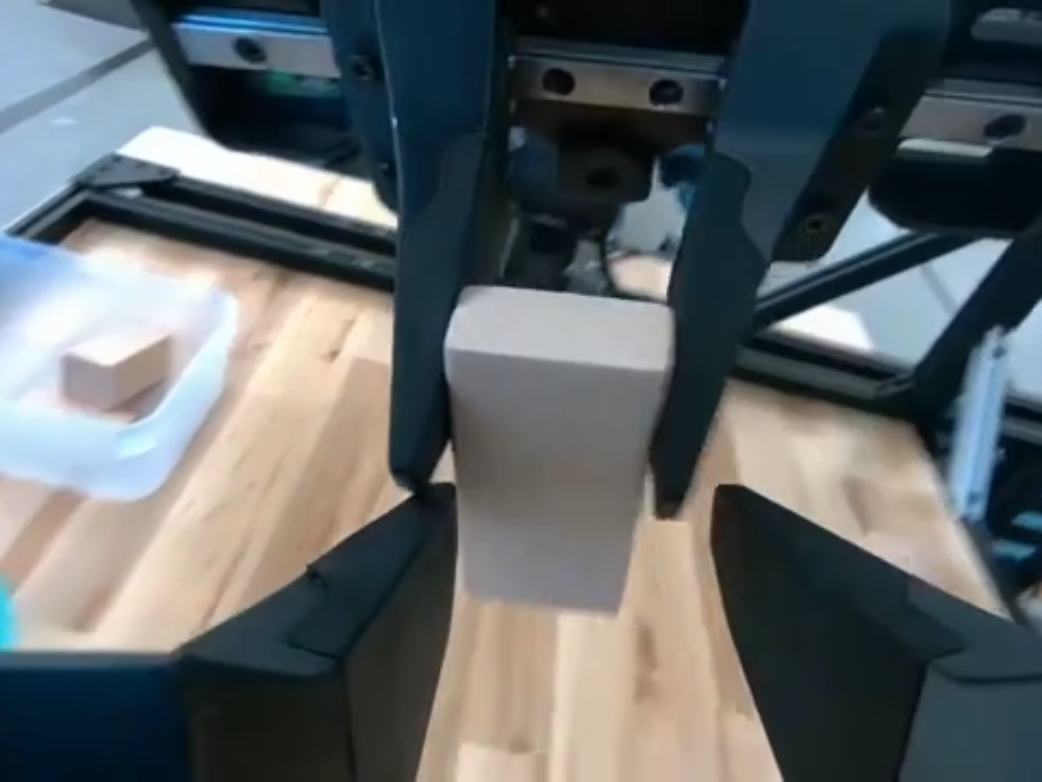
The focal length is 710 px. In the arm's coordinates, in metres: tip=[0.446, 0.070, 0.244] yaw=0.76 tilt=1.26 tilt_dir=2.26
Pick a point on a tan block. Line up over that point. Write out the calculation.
Tan block: at (116, 363)
Going straight down, the gripper lands: below the picture
Gap right in the picture: about -0.209 m
Gap up in the picture: about 0.247 m
Picture right, in the arm's axes = (cos(yaw), sin(yaw)) = (cos(0.76), sin(0.76)) = (0.725, 0.689)
Picture up, in the arm's axes = (-sin(yaw), cos(yaw)) = (-0.689, 0.725)
Move = gap right * picture right + gap up * picture up = -0.209 * (0.725, 0.689) + 0.247 * (-0.689, 0.725) = (-0.322, 0.035) m
Goal = tip + move = (0.446, 0.070) + (-0.322, 0.035) = (0.124, 0.105) m
Distance to move = sqrt((-0.322)^2 + 0.035^2) = 0.324 m
Lined up already (within 0.02 m)? 0.324 >= 0.02, so no
